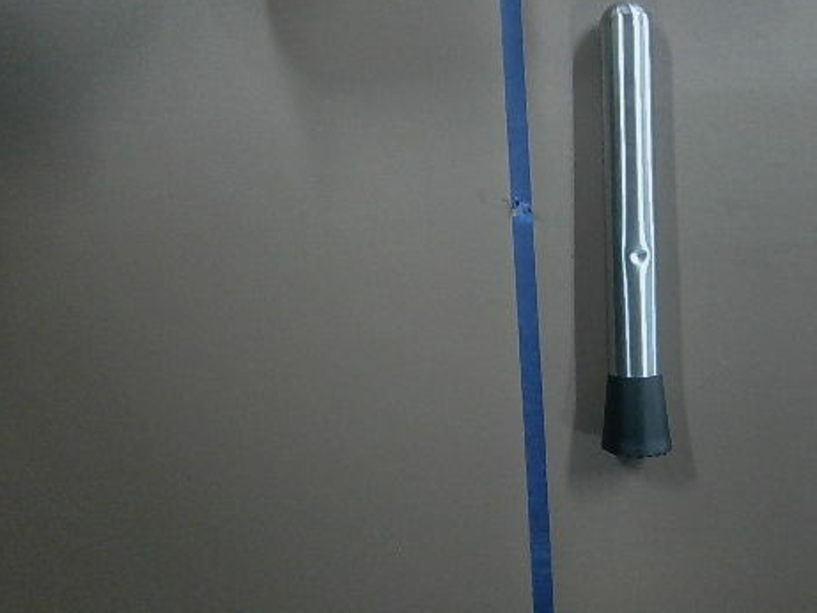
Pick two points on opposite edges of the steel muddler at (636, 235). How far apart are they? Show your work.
True size ≈ 20.6 cm
Endpoints: (635, 4), (637, 459)
Size in the image = √((637 - 635)² + (459 - 4)²) = 455 px
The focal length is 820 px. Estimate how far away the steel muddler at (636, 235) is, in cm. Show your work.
Depth = focal length × true size / size in the image = 820 × 20.6 / 455 = 37.1 cm
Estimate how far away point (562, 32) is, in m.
0.395
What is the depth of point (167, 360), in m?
0.388
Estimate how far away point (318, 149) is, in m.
0.391
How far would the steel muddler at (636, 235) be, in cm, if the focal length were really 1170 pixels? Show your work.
Depth = focal length × true size / size in the image = 1170 × 20.6 / 455 = 53.0 cm
